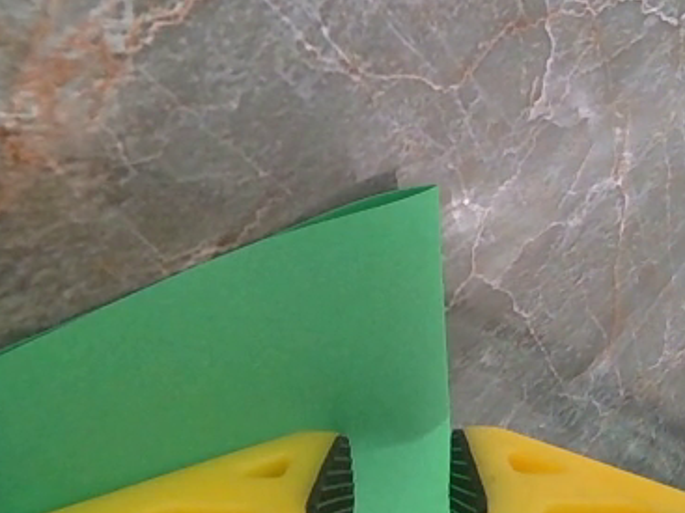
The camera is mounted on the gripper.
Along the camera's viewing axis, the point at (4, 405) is 67 millimeters out.
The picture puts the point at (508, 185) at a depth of 98 millimeters.
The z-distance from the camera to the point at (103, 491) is 75 millimeters.
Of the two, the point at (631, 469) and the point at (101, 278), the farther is the point at (631, 469).
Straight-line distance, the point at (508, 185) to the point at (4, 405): 64 millimeters.
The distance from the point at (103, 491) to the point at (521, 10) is 71 millimeters.
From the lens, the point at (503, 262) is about 103 millimeters away.
